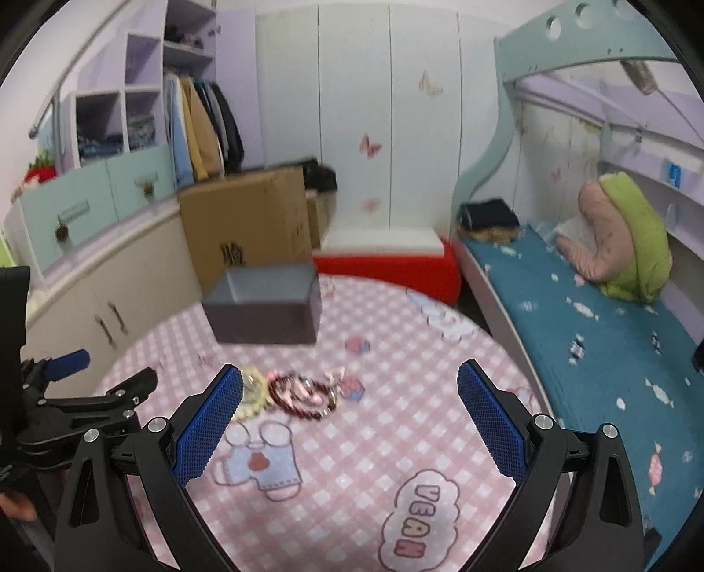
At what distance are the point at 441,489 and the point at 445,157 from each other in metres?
1.602

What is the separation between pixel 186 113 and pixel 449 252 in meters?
1.520

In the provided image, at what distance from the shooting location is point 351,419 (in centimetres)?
24.7

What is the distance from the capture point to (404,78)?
113.8cm

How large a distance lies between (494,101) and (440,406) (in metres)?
1.687

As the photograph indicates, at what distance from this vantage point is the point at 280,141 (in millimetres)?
1398

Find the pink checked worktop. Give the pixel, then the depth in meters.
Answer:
(396,396), 0.267 meters

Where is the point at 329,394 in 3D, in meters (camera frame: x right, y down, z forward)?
(-0.018, 0.106, 0.272)

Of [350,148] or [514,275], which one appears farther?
[350,148]

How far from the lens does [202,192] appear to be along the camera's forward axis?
0.861m

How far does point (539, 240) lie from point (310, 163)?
54.78 inches

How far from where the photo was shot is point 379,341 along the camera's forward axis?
1.119 feet

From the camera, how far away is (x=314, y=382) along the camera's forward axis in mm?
283

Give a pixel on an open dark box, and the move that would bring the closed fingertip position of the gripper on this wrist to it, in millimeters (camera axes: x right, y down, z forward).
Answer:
(264, 317), offset (-100, -7, 187)

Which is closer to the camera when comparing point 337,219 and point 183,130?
point 183,130

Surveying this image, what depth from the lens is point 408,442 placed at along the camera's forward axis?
0.220 metres

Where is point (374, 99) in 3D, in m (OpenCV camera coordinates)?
(0.153, -1.076, 1.230)

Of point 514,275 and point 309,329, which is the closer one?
point 309,329

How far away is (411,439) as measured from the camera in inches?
8.74
